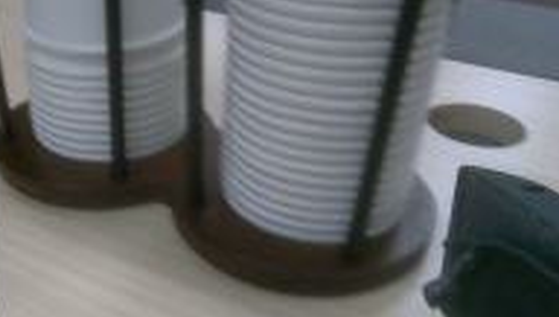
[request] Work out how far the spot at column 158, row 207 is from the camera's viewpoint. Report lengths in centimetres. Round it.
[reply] approximately 26 centimetres
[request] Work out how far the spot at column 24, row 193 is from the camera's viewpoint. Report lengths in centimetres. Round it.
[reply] approximately 26 centimetres
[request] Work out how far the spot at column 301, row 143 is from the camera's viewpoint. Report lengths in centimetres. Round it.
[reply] approximately 22 centimetres
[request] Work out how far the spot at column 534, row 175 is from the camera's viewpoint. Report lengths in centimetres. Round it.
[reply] approximately 31 centimetres
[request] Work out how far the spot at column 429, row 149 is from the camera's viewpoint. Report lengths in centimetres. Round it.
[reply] approximately 33 centimetres
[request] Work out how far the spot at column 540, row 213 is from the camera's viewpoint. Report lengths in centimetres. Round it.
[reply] approximately 9 centimetres
